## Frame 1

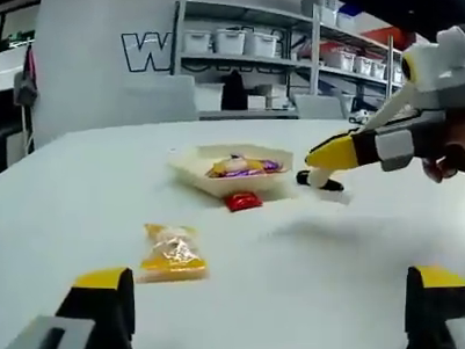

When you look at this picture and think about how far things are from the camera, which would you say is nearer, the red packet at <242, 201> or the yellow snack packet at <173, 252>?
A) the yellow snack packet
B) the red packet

A

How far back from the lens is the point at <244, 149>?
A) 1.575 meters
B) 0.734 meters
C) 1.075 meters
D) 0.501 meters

D

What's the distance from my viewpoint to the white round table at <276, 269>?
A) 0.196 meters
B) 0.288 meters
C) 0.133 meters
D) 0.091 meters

A

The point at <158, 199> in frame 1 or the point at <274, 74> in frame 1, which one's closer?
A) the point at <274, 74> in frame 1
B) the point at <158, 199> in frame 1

B

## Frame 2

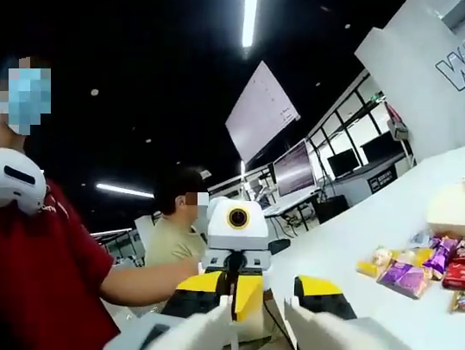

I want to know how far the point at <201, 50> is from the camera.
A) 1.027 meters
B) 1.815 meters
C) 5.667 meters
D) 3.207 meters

B

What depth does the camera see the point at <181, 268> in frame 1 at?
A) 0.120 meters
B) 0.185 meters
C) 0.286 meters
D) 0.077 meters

B

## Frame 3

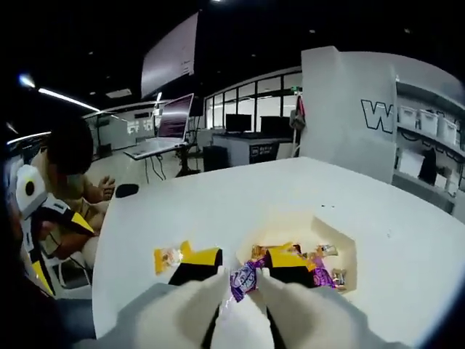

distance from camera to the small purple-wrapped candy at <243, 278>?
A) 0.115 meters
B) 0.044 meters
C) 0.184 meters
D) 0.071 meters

A

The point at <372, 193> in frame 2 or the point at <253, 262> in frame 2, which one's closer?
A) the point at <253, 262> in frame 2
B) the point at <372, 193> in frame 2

A

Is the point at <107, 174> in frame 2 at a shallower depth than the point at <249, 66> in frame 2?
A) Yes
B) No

B

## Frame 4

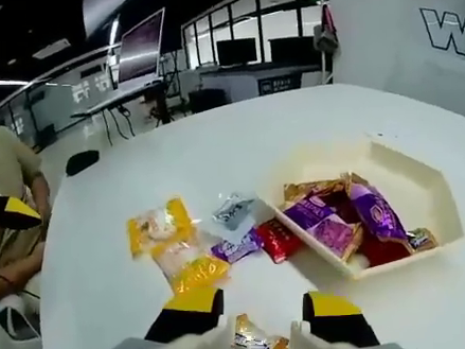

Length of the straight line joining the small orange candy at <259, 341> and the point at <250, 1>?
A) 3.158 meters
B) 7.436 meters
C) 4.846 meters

C

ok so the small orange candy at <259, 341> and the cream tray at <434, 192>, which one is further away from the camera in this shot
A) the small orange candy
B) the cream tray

B

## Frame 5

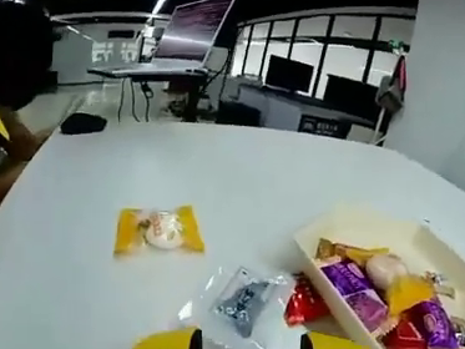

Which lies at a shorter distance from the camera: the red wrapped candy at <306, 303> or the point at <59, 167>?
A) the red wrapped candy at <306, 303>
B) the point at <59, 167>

A

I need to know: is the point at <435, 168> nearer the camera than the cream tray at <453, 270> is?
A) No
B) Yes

A

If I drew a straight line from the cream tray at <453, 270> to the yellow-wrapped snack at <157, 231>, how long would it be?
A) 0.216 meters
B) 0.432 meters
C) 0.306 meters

C

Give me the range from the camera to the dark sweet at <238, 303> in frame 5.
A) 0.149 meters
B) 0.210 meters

A

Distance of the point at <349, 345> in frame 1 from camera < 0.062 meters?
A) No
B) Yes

A

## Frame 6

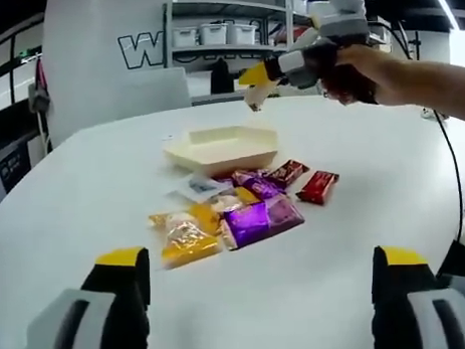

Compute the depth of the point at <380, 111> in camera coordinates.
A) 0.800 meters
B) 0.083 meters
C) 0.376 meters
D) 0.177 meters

A

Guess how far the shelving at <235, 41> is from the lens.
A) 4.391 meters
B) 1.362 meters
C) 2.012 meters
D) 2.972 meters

C

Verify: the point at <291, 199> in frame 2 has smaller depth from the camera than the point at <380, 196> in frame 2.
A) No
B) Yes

A

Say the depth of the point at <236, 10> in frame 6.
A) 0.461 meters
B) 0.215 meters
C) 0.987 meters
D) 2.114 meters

D

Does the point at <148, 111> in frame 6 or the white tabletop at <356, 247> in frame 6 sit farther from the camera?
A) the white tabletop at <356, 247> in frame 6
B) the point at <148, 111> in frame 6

B

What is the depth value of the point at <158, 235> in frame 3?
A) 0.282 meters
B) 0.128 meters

A

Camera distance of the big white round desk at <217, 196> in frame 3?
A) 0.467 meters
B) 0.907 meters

A

